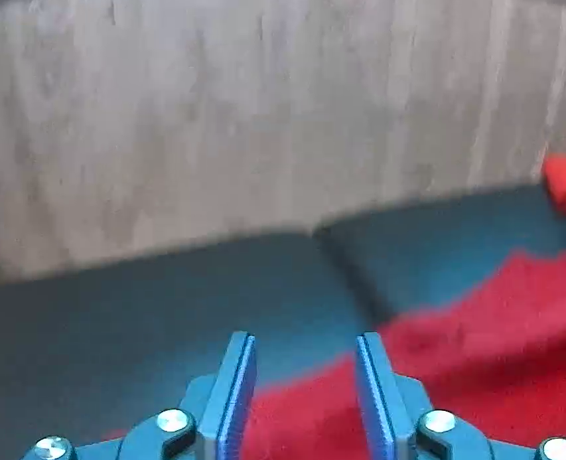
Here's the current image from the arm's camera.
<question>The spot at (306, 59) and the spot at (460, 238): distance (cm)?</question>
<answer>26.7 cm</answer>
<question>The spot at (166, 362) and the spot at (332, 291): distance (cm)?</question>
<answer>12.7 cm</answer>
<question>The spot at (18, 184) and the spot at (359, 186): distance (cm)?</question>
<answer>44.1 cm</answer>
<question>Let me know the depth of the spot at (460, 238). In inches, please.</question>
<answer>13.3 in</answer>
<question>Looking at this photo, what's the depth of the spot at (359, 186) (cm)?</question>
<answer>56.2 cm</answer>
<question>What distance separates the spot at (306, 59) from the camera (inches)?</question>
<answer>17.6 in</answer>
